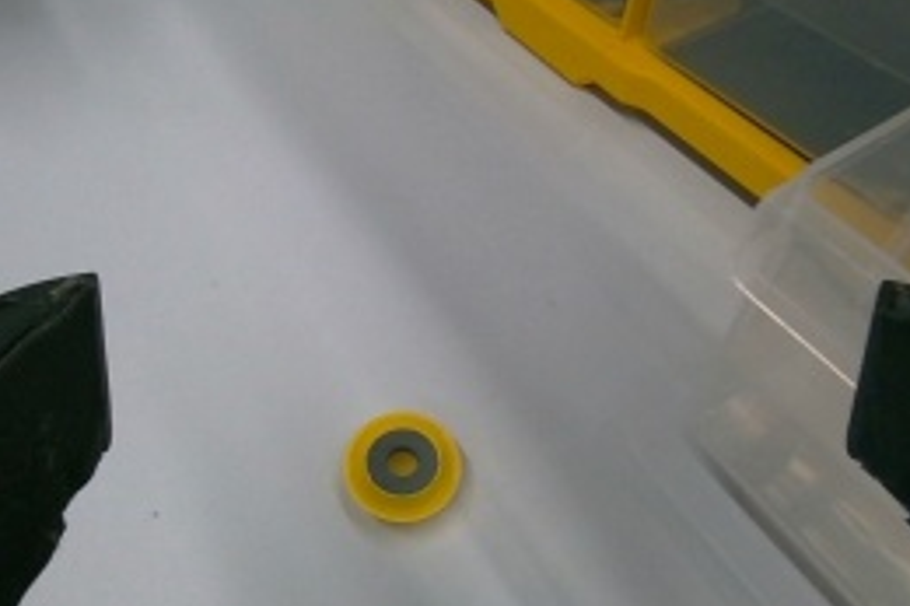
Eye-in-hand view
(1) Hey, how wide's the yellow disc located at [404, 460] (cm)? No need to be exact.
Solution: 3 centimeters
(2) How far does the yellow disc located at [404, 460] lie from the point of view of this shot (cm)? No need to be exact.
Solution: 20 centimeters
